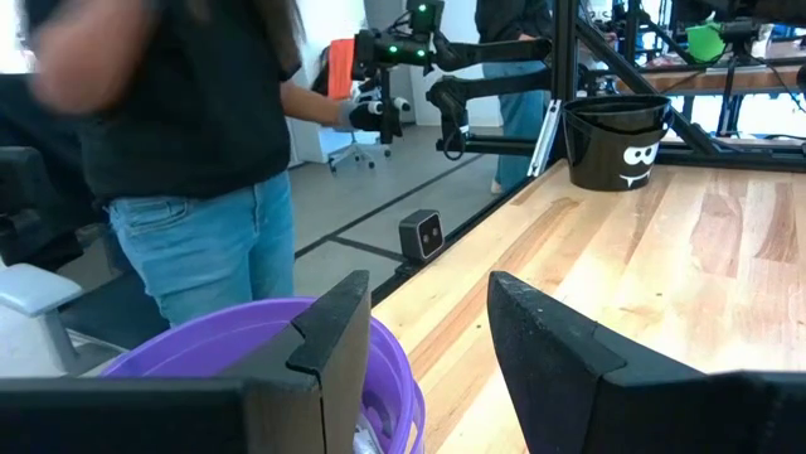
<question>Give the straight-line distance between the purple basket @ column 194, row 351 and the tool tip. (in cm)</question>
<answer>16.3 centimeters.</answer>
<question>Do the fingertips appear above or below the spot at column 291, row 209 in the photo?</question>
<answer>Below.</answer>
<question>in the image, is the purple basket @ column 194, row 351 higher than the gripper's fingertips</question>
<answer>No.</answer>
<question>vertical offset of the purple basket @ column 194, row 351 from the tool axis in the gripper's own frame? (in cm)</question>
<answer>Down: 7.9 centimeters.</answer>
